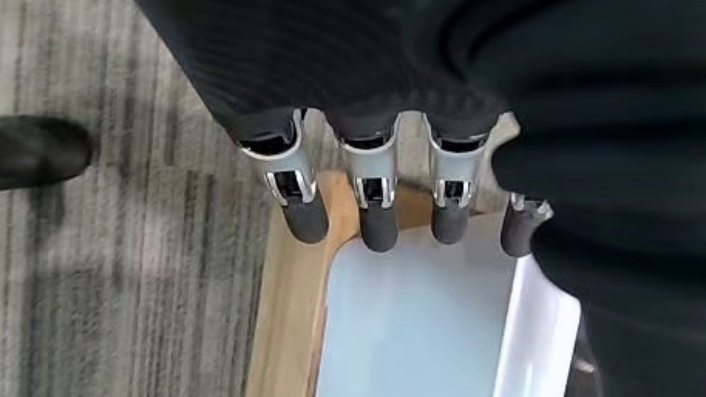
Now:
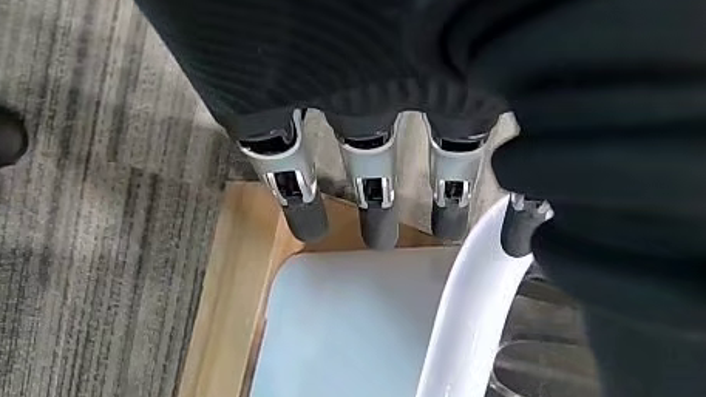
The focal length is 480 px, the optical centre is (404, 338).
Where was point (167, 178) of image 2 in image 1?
[221, 178]
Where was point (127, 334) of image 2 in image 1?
[197, 331]
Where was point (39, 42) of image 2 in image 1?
[93, 56]
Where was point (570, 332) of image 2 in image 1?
hidden
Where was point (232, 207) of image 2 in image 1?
hidden
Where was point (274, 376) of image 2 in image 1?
[340, 362]
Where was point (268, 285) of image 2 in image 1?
[327, 272]
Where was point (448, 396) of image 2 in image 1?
[535, 366]
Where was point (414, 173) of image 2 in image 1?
hidden
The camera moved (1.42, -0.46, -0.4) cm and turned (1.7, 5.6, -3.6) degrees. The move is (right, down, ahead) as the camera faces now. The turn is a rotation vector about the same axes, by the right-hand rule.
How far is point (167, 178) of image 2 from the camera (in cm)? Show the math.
Same point in image 1: (221, 178)
Lens distortion: small
Without the rotation = (221, 178) rotated by (-1.7, -5.6, 3.6) degrees = (178, 174)
Shift in x = 178 − 167 = 11 px
Pixels from centre = 178 − 404 = -226 px
Depth = (focal length × move right − pixels from centre × move ahead) / shift = (480 × 1.42 − (-226) × (-0.4)) / 11 = (681.6 − 90.4) / 11 = 591.2 / 11 = 53.7 cm
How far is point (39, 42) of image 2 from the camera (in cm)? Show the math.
Same point in image 1: (93, 56)
Lens distortion: small
Without the rotation = (93, 56) rotated by (-1.7, -5.6, 3.6) degrees = (48, 35)
Shift in x = 48 − 39 = 9 px, too small to triangulate
Depth ≈ 46.2 cm
